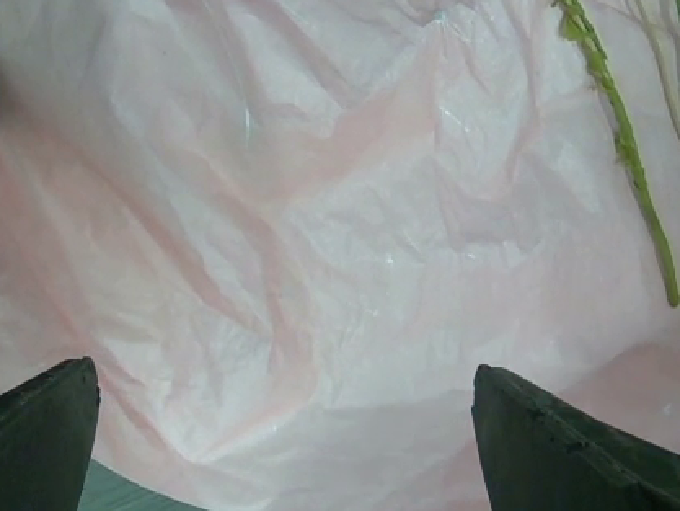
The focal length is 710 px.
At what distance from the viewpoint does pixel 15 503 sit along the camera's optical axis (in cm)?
10.1

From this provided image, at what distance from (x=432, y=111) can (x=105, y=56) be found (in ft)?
0.425

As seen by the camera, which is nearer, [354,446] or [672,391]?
[354,446]

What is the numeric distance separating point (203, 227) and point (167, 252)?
0.71 inches

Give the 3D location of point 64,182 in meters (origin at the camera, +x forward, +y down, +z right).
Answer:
(0.274, -0.029, -0.109)

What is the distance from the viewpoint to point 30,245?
0.901ft

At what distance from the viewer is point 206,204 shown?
29.0 centimetres

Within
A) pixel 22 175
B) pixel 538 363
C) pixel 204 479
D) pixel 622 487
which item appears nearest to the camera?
pixel 622 487

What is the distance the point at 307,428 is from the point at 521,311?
0.364ft

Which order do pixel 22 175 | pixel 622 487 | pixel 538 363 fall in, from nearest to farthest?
pixel 622 487
pixel 22 175
pixel 538 363

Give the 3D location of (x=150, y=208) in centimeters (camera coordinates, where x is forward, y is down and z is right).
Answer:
(28.4, -1.9, -7.7)

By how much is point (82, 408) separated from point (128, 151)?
6.37 inches

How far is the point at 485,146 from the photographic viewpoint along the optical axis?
301 mm

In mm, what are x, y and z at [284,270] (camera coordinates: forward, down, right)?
(302, 6, -24)

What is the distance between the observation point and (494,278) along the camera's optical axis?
31.8cm

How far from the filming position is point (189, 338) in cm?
29.6

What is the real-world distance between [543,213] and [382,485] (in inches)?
5.76

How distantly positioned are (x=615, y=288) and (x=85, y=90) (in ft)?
0.825

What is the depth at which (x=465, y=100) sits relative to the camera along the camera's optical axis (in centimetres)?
29.2

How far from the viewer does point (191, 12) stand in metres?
0.275

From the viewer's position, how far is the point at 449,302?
0.321 m

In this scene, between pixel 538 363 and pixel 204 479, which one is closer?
pixel 204 479

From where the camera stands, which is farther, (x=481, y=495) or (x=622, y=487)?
(x=481, y=495)
